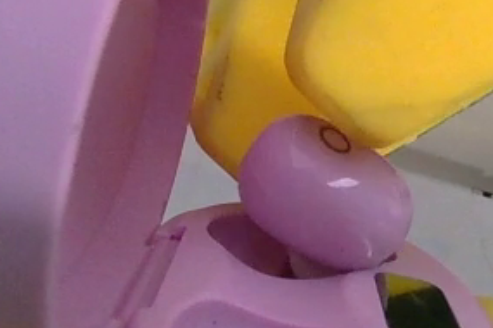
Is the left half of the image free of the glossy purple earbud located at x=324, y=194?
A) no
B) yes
B) yes

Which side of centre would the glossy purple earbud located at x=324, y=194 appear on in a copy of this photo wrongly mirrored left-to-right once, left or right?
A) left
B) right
A) left

